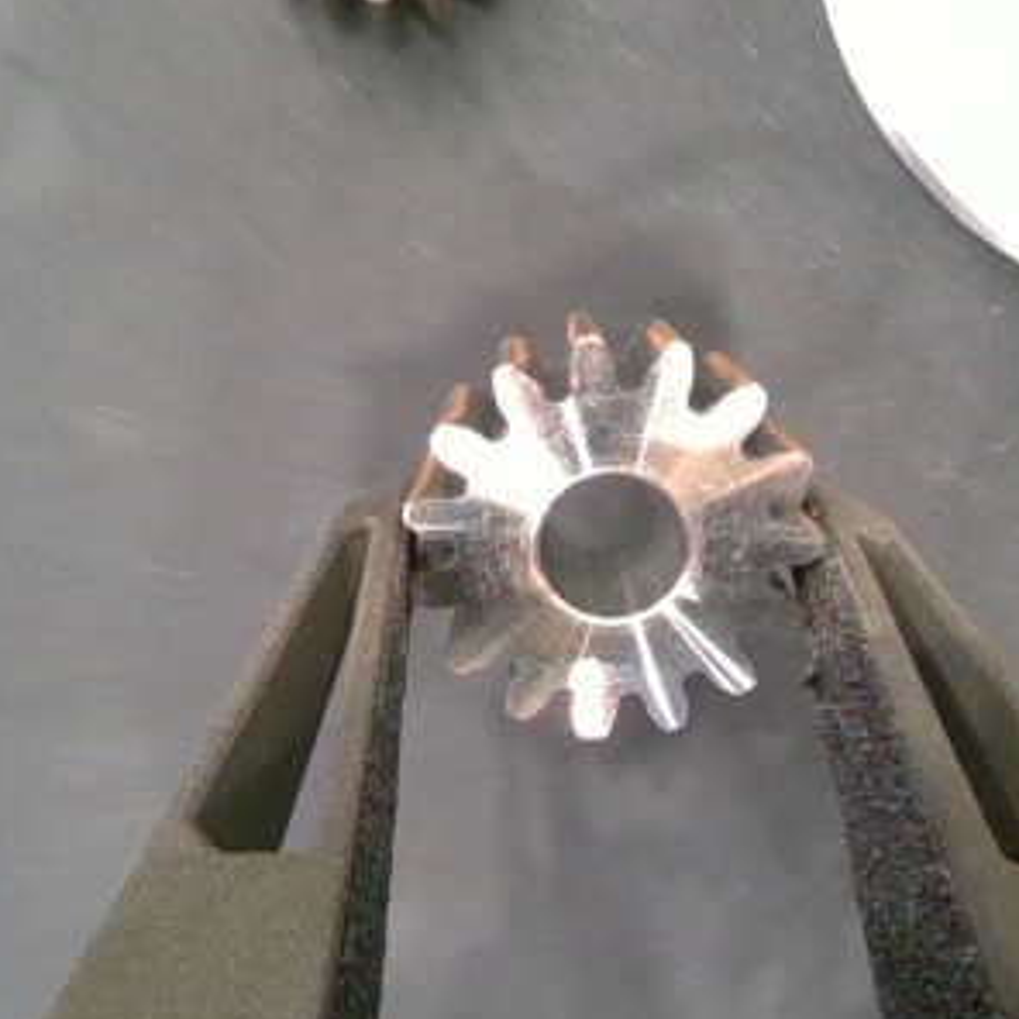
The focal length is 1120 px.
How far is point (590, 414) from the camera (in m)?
0.11
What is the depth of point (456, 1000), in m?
0.21
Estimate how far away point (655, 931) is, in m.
0.20
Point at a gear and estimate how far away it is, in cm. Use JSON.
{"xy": [566, 569], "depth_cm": 11.7}
